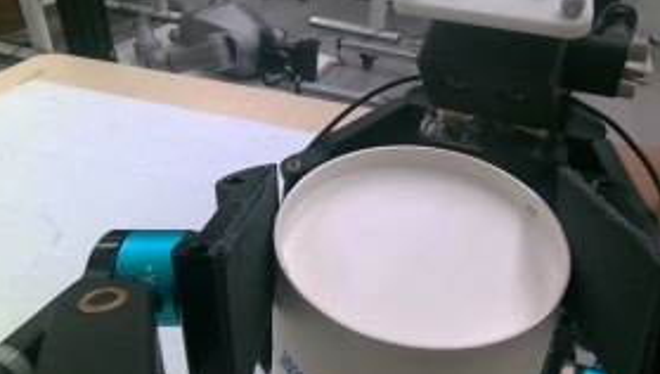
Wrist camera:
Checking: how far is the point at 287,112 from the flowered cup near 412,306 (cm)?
That's roughly 49.4 cm.
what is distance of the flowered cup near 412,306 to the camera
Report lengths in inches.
About 3.2 in.
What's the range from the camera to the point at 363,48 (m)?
The camera is 2.402 m from the point at 363,48.
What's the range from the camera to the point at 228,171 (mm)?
That's 449 mm.
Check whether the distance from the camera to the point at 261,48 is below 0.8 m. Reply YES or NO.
NO
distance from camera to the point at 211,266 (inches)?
2.9 in.
